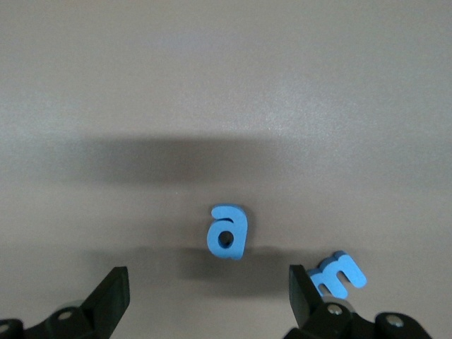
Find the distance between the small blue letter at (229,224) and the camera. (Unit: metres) Estimated at 0.168 metres.
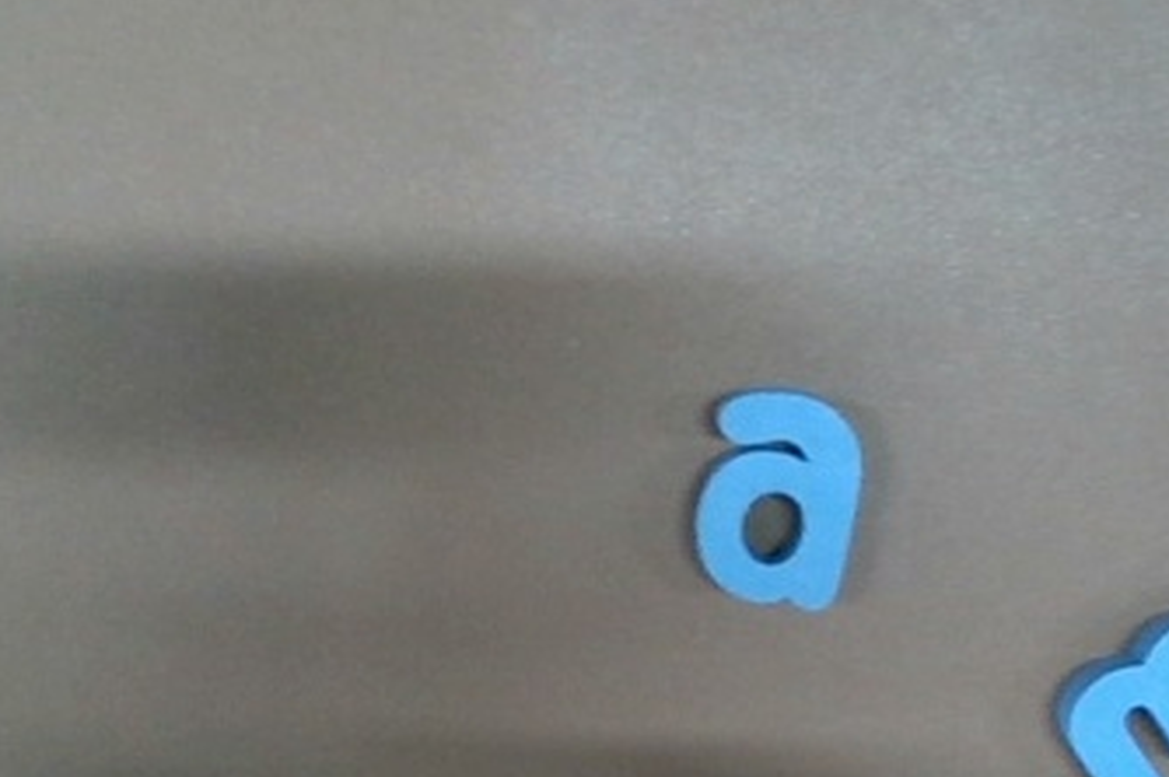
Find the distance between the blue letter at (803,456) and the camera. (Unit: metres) Estimated at 0.211 metres.
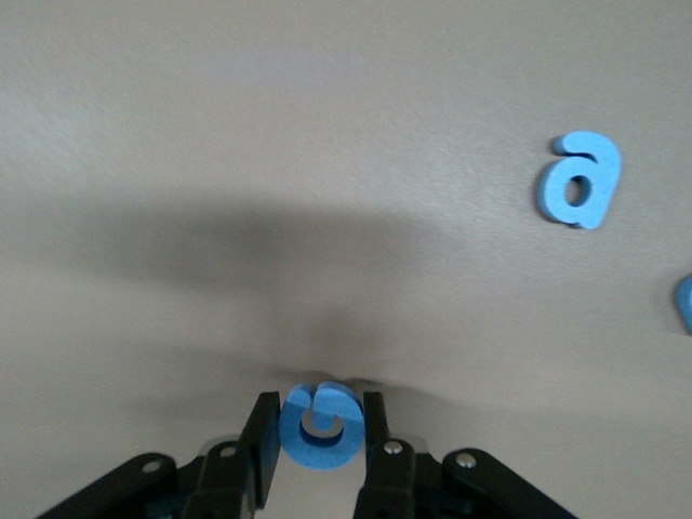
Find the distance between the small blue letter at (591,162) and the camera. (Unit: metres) Estimated at 0.148 metres.
